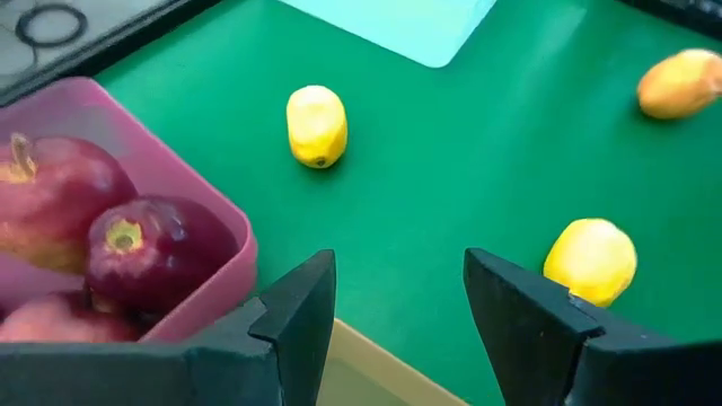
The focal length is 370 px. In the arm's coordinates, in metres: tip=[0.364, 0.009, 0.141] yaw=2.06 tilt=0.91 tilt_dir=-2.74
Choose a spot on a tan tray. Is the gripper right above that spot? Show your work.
Tan tray: at (369, 379)
Spot straight below the gripper: (366, 337)
Offset right in the picture: about 0.009 m
Offset up in the picture: about -0.014 m
Picture right, in the arm's axes = (cos(yaw), sin(yaw)) = (cos(2.06), sin(2.06)) = (-0.470, 0.883)
Picture up, in the arm's axes = (-sin(yaw), cos(yaw)) = (-0.883, -0.470)
Move = offset right * picture right + offset up * picture up = 0.009 * (-0.470, 0.883) + (-0.014) * (-0.883, -0.470) = (0.008, 0.015) m
Target = tip + move = (0.364, 0.009) + (0.008, 0.015) = (0.372, 0.024) m
Distance to move = sqrt(0.008^2 + 0.015^2) = 0.017 m
Lined up (within 0.02 m)? 0.017 < 0.02, so yes
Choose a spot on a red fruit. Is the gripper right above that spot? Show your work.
Red fruit: at (63, 179)
Spot straight below the gripper: (366, 337)
Offset right in the picture: about -0.164 m
Offset up in the picture: about 0.073 m
Picture right, in the arm's axes = (cos(yaw), sin(yaw)) = (cos(2.06), sin(2.06)) = (-0.470, 0.883)
Picture up, in the arm's axes = (-sin(yaw), cos(yaw)) = (-0.883, -0.470)
Move = offset right * picture right + offset up * picture up = -0.164 * (-0.470, 0.883) + 0.073 * (-0.883, -0.470) = (0.013, -0.179) m
Target = tip + move = (0.364, 0.009) + (0.013, -0.179) = (0.377, -0.170) m
Distance to move = sqrt(0.013^2 + (-0.179)^2) = 0.179 m
Lined up (within 0.02 m)? 0.179 >= 0.02, so no
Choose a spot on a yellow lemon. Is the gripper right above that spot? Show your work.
Yellow lemon: at (590, 264)
Spot straight below the gripper: (366, 337)
Offset right in the picture: about 0.143 m
Offset up in the picture: about 0.047 m
Picture right, in the arm's axes = (cos(yaw), sin(yaw)) = (cos(2.06), sin(2.06)) = (-0.470, 0.883)
Picture up, in the arm's axes = (-sin(yaw), cos(yaw)) = (-0.883, -0.470)
Move = offset right * picture right + offset up * picture up = 0.143 * (-0.470, 0.883) + 0.047 * (-0.883, -0.470) = (-0.109, 0.104) m
Target = tip + move = (0.364, 0.009) + (-0.109, 0.104) = (0.255, 0.113) m
Distance to move = sqrt((-0.109)^2 + 0.104^2) = 0.151 m
Lined up (within 0.02 m)? 0.151 >= 0.02, so no
